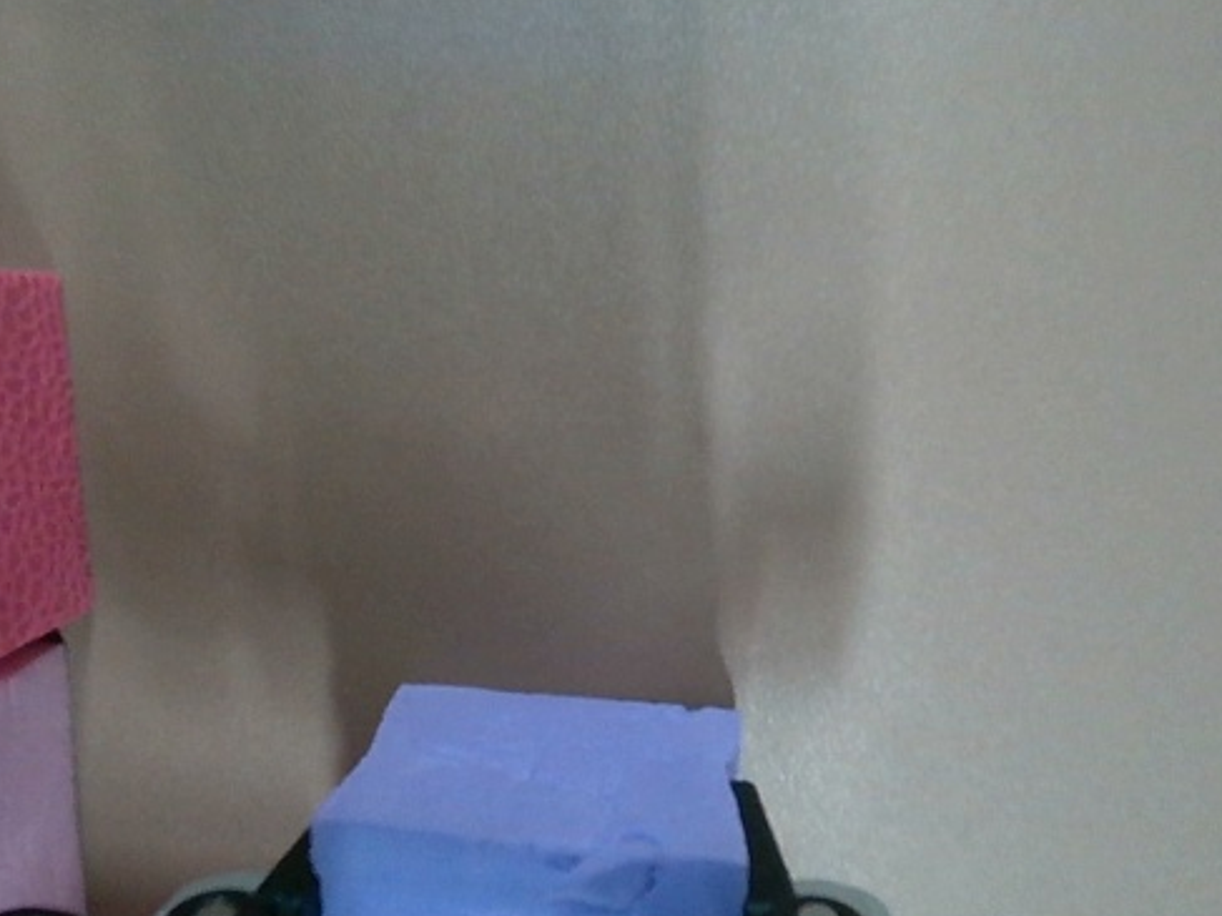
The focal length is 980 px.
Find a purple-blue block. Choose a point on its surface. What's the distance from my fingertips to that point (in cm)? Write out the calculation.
Where the fingertips would meet: at (549, 860), depth ≈ 16.4 cm
Purple-blue block: at (533, 857), depth ≈ 11.8 cm
Ahead = object depth − fingertip depth = 11.8 − 16.4 = -4.6 cm
Right of the fingertips ≈ 0.1 cm
Down from the fingertips ≈ -1.8 cm
Distance = √(ahead² + right² + down²) = √((-4.6)² + 0.1² + (-1.8)²) = 4.9 cm
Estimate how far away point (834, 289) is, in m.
0.164
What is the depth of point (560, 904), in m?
0.118
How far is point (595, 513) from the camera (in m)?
0.171
